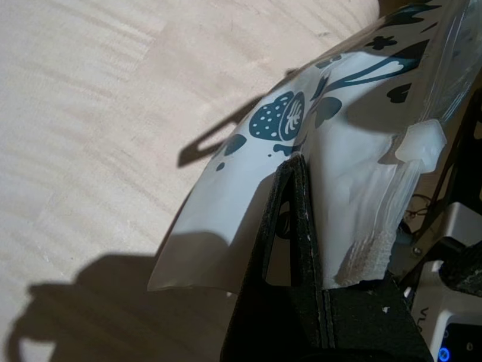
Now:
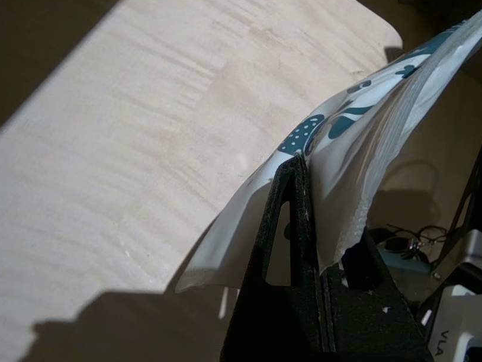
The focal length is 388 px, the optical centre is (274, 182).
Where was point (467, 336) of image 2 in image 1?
[447, 313]
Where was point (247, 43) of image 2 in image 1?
[193, 1]
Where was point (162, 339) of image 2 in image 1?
[92, 355]
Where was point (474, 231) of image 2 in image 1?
[456, 204]
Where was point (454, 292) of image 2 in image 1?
[434, 268]
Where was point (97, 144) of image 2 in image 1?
[5, 127]
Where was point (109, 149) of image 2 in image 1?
[20, 133]
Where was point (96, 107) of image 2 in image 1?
[1, 81]
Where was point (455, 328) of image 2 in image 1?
[434, 306]
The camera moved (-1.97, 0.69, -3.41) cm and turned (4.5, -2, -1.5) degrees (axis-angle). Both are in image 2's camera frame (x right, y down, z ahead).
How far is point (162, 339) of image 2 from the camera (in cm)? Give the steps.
Match in image 1: (92, 355)
Lens distortion: small
Without the rotation = (92, 355) rotated by (-4.5, 2, 1.5) degrees = (97, 385)
Shift in x = 97 - 162 = -65 px
Pixels from centre = 97 - 274 = -177 px
Depth = (focal length * move right - pixels from centre * move ahead) / shift = (388 * (-1.97) - (-177) * (-3.41)) / (-65) = (-764.36 - 603.57) / (-65) = -1367.93 / (-65) = 21.0 cm
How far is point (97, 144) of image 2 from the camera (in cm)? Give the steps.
Match in image 1: (5, 127)
Lens distortion: too large to triangulate
Estimated depth ~ 22.4 cm
